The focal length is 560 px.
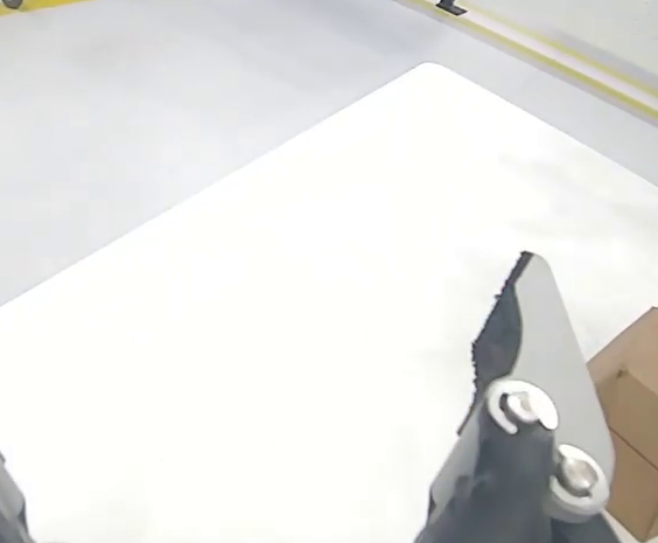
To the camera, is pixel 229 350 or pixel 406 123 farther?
pixel 406 123

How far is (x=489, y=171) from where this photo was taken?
60.7cm

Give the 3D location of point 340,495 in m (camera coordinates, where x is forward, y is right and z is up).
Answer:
(0.297, 0.005, -0.114)

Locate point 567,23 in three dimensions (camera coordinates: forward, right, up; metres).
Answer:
(2.946, 1.204, 1.250)

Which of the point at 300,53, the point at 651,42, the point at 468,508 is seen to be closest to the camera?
the point at 468,508

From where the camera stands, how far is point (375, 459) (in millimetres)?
320

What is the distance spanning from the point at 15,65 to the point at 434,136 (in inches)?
56.93

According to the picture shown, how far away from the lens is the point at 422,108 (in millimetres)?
660

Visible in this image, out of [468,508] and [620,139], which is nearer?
[468,508]

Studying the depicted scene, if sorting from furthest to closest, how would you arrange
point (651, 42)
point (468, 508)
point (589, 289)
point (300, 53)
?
point (651, 42), point (300, 53), point (589, 289), point (468, 508)

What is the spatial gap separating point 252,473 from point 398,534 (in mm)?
78

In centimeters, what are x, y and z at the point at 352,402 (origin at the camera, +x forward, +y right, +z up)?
(34.2, 1.3, -7.6)

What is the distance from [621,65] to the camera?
9.616ft

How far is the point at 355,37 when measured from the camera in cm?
246.2

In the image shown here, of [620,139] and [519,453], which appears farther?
[620,139]

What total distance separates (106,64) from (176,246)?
156.5 centimetres

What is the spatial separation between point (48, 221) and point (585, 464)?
125.5 centimetres

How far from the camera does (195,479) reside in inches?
10.60

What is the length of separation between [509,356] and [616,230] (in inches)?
22.58

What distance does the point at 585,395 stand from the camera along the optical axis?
98 mm

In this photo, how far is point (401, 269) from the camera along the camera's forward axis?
0.45m

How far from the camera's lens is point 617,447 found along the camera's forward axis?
0.34m

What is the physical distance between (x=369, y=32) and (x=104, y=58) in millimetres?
1327
